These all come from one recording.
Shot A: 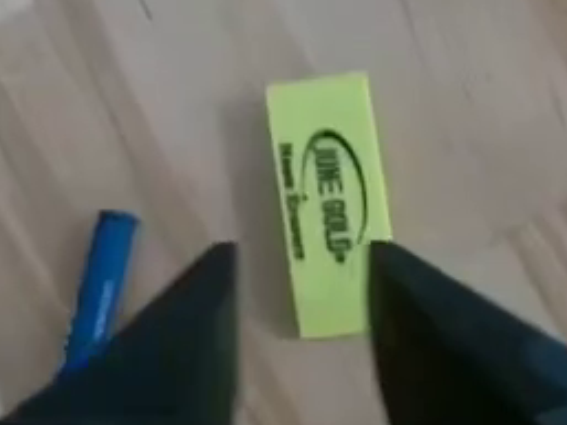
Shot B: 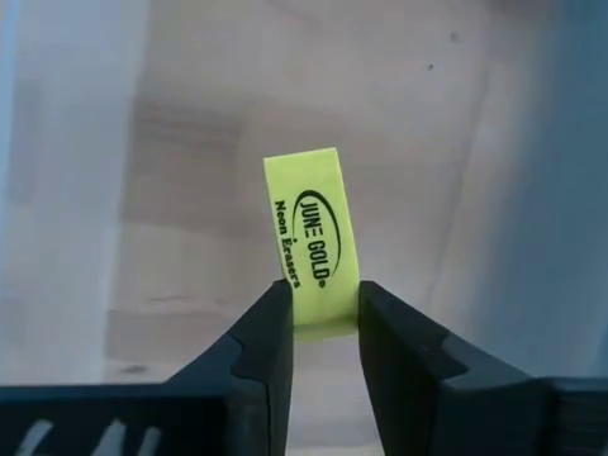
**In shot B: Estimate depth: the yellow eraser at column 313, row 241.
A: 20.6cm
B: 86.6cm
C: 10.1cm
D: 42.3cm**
C

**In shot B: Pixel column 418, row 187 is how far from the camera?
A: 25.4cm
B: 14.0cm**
B

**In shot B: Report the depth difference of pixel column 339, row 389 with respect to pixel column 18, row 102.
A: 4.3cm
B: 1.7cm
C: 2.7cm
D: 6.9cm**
A

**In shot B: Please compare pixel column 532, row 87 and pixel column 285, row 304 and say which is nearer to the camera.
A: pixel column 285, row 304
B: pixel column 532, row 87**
A

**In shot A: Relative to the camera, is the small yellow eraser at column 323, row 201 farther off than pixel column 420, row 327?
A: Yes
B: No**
A

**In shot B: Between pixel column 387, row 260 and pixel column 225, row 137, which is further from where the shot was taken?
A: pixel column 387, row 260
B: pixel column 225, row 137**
A

